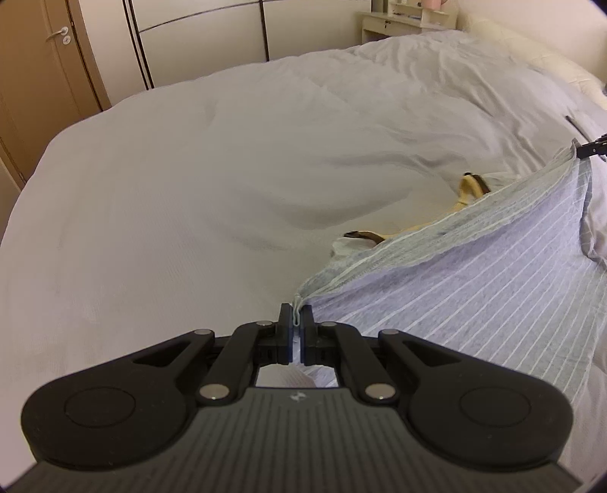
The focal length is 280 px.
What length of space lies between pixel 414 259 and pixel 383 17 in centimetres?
199.8

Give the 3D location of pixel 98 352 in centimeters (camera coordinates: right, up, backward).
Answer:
(-22.8, -12.5, -24.1)

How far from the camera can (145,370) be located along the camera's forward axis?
6.1cm

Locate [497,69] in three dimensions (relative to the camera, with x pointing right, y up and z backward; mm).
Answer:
(610, 535, -585)

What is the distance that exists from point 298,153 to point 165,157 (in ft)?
0.79

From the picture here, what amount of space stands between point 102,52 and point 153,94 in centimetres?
100.5

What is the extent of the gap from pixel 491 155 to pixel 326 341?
55.6 cm

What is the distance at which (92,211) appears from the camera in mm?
369

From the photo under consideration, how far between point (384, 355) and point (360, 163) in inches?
15.28

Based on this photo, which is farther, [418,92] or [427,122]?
[418,92]

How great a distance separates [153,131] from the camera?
524 millimetres

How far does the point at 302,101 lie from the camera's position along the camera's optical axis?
58.4 cm

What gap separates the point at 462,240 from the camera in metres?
0.18

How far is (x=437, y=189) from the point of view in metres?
0.39

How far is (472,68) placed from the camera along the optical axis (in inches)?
23.98

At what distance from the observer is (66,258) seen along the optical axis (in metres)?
0.31

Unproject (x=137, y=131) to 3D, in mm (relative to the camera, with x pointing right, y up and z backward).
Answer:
(-374, 254, -532)

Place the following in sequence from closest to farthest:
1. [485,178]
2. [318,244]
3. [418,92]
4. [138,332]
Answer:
[138,332]
[318,244]
[485,178]
[418,92]

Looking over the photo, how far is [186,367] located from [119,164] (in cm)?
53.1

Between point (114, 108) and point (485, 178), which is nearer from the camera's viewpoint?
point (485, 178)

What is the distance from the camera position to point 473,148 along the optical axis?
46.4 centimetres

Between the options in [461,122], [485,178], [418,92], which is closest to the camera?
[485,178]

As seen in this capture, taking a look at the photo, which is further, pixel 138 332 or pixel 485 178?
pixel 485 178
